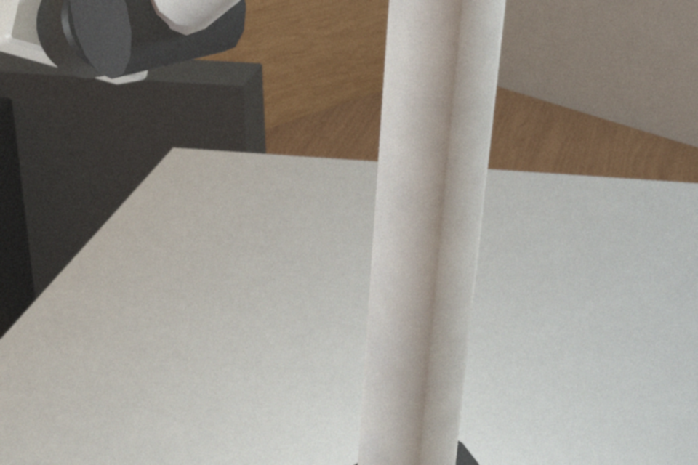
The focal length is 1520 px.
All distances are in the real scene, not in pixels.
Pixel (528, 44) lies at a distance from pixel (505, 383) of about 325 centimetres.
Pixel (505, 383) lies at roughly 136 centimetres from the camera.
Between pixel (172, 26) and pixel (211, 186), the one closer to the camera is pixel (172, 26).
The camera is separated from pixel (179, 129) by 293 centimetres.
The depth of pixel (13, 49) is 98 centimetres.
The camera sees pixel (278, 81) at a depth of 433 centimetres.
